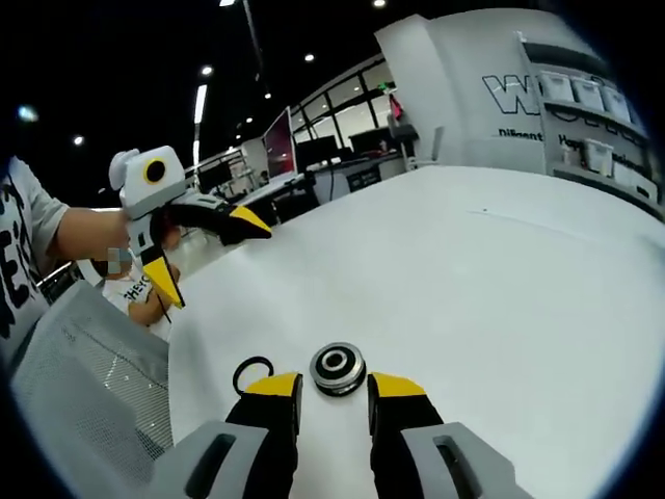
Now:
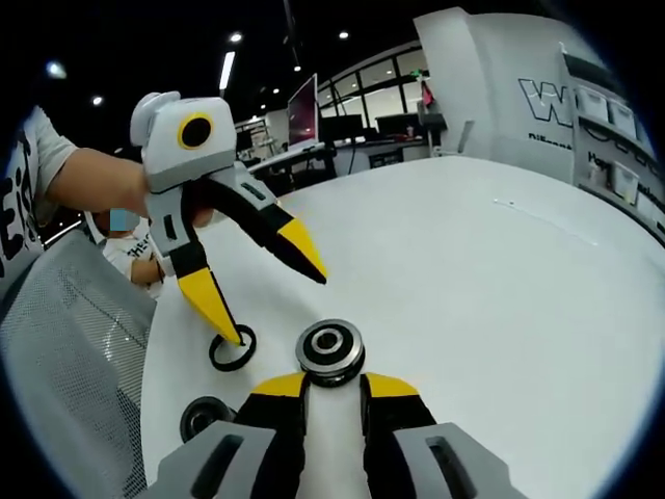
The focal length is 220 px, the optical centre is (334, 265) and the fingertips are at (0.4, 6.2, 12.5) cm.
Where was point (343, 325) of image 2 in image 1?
[346, 347]
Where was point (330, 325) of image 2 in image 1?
[336, 347]
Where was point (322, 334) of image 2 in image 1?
[330, 355]
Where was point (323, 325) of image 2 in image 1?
[330, 348]
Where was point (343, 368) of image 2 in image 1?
[349, 380]
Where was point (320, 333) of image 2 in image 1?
[328, 354]
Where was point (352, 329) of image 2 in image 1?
[353, 348]
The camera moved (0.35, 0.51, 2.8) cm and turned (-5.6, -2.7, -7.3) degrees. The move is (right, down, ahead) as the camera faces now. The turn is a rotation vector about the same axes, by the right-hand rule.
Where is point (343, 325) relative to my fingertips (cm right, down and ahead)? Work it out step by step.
Same point in image 1: (346, 347)
Lens distortion: small
Without the rotation = (346, 347) rotated by (5.6, 2.7, 7.3) degrees = (347, 325)
Disparity in x = 347 − 343 = 4 px, too small to triangulate
Estimated depth ≈ 13.6 cm
Right of the camera = (x − centre x) × depth / focal length = (343 − 334) × 13.6 / 220 = 0.6 cm
Down from the camera = (y − centre y) × depth / focal length = (325 − 265) × 13.6 / 220 = 3.7 cm
Offset = (right, down, depth) − fingertips = (0.6, 3.7, 13.6) − (0.4, 6.2, 12.5) = (0.2, -2.5, 1.1) cm
Between the fingers? no
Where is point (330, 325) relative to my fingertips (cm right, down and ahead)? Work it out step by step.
Same point in image 1: (336, 347)
Lens distortion: small
Without the rotation = (336, 347) rotated by (5.6, 2.7, 7.3) degrees = (337, 324)
Disparity in x = 337 − 330 = 7 px, too small to triangulate
Estimated depth ≈ 13.9 cm
Right of the camera = (x − centre x) × depth / focal length = (330 − 334) × 13.9 / 220 = -0.3 cm
Down from the camera = (y − centre y) × depth / focal length = (325 − 265) × 13.9 / 220 = 3.8 cm
Offset = (right, down, depth) − fingertips = (-0.3, 3.8, 13.9) − (0.4, 6.2, 12.5) = (-0.7, -2.4, 1.4) cm
Between the fingers? no
